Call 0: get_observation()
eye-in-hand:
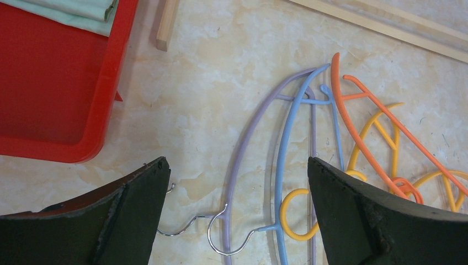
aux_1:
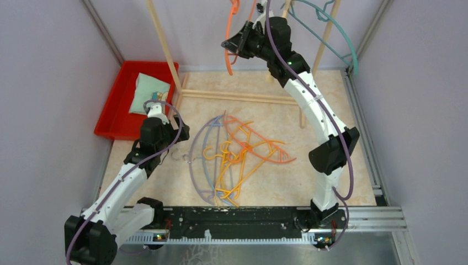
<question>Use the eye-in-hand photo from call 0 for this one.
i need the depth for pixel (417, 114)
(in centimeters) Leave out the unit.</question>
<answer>38.7</answer>
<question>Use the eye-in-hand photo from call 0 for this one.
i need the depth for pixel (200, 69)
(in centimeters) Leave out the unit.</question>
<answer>30.6</answer>
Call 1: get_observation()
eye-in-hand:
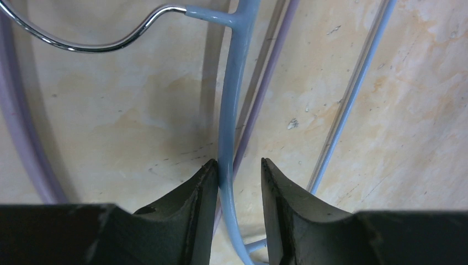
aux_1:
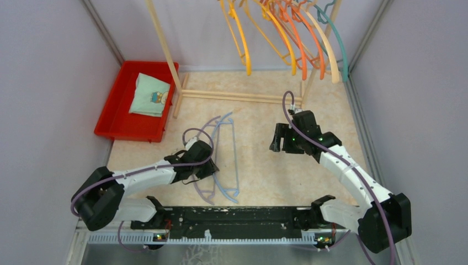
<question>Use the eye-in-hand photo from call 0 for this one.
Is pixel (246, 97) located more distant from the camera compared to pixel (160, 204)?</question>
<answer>Yes.</answer>
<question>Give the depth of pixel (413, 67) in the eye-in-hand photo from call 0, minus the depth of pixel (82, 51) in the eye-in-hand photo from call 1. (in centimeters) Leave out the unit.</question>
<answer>30.8</answer>
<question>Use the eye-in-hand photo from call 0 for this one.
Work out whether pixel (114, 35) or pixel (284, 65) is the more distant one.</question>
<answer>pixel (284, 65)</answer>
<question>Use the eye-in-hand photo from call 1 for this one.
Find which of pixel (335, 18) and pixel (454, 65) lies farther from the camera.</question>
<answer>pixel (454, 65)</answer>
